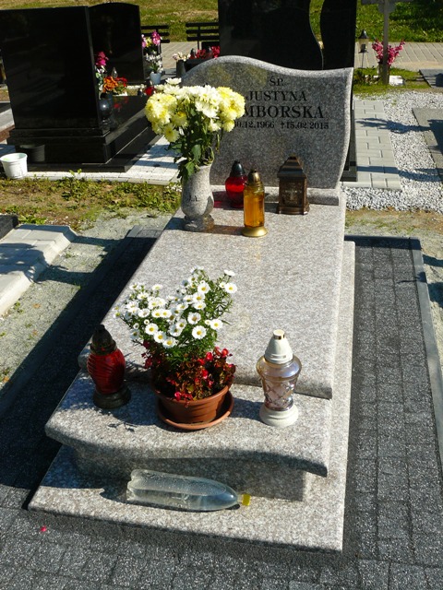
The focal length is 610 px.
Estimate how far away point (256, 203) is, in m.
2.541
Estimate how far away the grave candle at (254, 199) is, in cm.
259.5
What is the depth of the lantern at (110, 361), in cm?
176.0
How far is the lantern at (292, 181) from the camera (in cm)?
279.3
